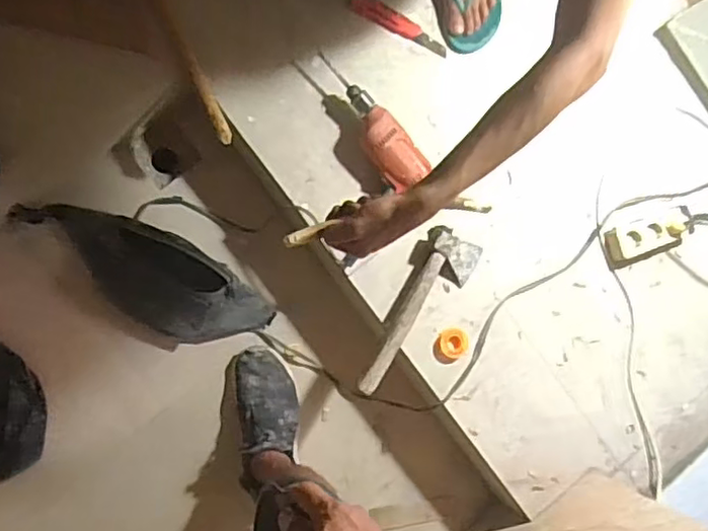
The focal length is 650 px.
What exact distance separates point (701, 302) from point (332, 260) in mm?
709

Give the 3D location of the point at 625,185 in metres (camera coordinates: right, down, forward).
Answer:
(0.496, -0.144, 1.222)

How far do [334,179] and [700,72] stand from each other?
69.1 cm

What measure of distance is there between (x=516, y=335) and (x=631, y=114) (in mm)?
458

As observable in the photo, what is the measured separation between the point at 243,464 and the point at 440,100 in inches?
29.03

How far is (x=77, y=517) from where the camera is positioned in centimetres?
113.4

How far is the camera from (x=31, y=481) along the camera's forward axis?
1128 mm

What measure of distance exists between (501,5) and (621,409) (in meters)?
0.761

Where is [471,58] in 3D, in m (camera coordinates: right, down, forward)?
(0.205, -0.362, 1.174)

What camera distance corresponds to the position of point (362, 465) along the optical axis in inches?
48.69

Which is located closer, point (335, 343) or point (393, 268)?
point (393, 268)

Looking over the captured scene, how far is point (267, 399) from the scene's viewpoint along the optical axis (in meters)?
1.142

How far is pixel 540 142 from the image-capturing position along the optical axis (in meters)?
1.187

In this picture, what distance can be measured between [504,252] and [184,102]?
2.116 ft

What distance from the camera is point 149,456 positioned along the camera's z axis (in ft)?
3.820

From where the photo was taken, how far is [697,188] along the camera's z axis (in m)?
1.243

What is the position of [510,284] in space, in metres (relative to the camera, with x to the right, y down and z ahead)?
(0.284, 0.035, 1.188)

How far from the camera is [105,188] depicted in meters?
1.170

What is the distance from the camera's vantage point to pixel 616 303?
1.219m
